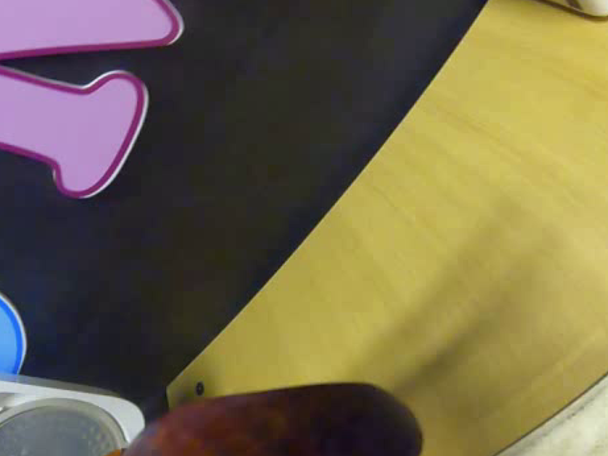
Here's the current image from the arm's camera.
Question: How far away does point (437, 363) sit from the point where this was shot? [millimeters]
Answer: 425 mm

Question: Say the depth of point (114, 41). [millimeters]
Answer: 252 mm

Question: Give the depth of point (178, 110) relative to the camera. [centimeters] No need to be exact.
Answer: 33 cm

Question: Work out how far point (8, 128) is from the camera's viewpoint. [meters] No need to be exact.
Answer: 0.24 m

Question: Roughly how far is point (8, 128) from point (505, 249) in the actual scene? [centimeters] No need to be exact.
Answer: 46 cm

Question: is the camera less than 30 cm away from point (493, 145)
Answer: No

